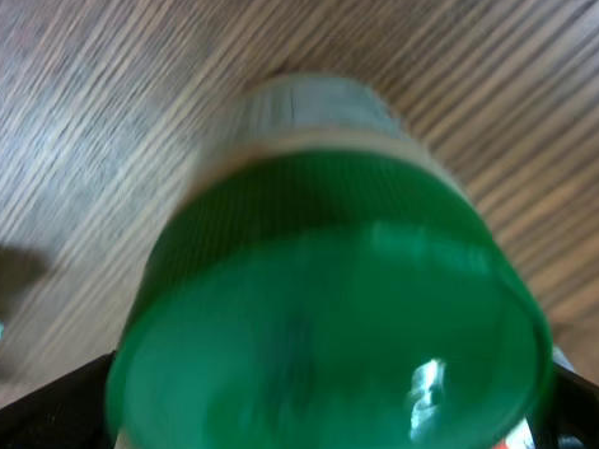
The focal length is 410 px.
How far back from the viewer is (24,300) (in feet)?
0.52

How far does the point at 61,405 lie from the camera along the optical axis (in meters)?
0.07

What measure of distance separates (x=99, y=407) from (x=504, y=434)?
0.259ft

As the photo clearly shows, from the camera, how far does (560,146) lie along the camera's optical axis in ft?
0.43

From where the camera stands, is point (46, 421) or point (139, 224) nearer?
point (46, 421)

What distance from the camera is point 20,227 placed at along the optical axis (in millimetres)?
143

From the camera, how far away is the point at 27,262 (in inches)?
5.94

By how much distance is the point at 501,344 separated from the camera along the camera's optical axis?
0.07m

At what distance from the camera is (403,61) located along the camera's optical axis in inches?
4.64

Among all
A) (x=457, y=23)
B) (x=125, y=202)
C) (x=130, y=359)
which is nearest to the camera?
(x=130, y=359)

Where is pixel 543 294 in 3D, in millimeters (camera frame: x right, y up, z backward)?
(103, -29, -166)

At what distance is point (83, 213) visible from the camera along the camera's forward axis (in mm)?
141

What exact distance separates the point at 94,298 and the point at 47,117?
6.9 centimetres

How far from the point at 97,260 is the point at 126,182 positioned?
0.04 m

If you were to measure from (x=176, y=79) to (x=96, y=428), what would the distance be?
0.293ft

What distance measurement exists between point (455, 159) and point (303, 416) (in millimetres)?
99

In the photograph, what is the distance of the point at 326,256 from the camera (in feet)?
0.18

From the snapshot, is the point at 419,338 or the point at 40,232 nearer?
the point at 419,338

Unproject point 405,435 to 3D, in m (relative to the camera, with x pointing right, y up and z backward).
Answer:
(0.019, -0.038, -0.072)

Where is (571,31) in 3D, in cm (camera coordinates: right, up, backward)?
(7.9, 5.6, -11.4)

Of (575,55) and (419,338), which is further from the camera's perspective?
(575,55)

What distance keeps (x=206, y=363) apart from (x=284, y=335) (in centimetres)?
1.3

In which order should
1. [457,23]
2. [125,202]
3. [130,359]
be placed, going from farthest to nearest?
[125,202] → [457,23] → [130,359]
